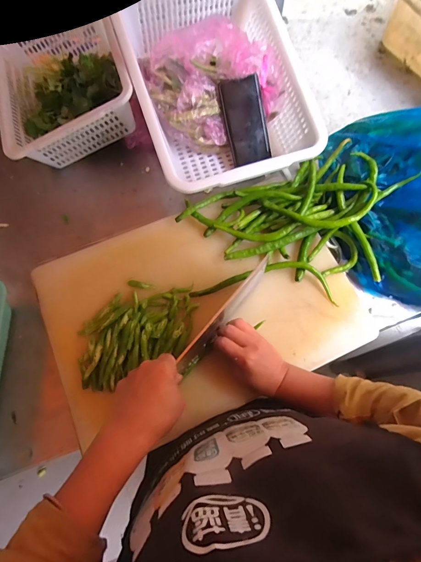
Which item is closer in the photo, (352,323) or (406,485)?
(406,485)

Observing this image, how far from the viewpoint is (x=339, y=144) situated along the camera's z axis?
1.982 feet

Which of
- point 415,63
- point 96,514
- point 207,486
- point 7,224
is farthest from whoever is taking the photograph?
point 415,63

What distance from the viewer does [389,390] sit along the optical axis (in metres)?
0.385

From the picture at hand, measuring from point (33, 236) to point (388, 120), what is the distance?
0.675 m

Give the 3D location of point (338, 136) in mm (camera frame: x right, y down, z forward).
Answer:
(237, -268, 618)

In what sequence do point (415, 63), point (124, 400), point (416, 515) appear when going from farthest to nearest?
point (415, 63), point (124, 400), point (416, 515)

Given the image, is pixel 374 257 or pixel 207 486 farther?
pixel 374 257

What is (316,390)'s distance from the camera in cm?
44.0

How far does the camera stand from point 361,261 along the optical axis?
0.593 metres

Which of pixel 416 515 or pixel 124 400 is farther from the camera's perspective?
pixel 124 400

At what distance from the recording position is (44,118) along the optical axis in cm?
63.2

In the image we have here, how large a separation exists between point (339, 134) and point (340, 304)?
319 millimetres

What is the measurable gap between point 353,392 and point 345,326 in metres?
0.165

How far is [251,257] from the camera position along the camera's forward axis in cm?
58.2

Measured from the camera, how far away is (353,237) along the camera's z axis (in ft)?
1.925

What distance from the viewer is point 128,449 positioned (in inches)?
12.58

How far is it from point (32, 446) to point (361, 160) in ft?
2.321

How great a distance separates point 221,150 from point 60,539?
24.94 inches

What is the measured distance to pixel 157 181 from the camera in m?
0.673

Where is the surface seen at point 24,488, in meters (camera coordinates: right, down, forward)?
(-0.635, 0.707, 1.137)

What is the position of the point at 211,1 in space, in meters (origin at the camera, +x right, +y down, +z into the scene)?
(0.002, -0.555, 0.661)

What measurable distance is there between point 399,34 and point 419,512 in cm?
98.3
